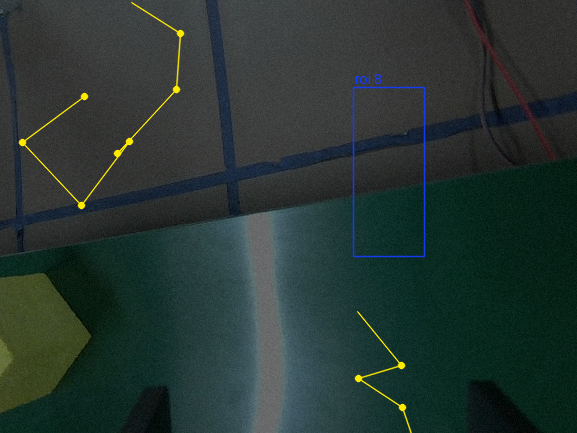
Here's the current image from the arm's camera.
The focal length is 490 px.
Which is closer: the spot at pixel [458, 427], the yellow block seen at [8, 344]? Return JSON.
{"estimate": "spot at pixel [458, 427]"}
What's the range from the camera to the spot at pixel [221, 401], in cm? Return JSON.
{"estimate_cm": 27.3}
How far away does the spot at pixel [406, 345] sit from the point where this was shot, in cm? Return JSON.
{"estimate_cm": 23.1}
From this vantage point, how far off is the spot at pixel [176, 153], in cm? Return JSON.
{"estimate_cm": 38.5}
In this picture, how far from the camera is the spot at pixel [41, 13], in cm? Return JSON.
{"estimate_cm": 46.6}
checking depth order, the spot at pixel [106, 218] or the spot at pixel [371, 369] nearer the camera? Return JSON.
{"estimate": "spot at pixel [371, 369]"}
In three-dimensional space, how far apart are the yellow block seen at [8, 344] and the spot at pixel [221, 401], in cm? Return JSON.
{"estimate_cm": 12.8}
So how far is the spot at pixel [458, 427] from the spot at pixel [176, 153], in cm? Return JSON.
{"estimate_cm": 27.7}
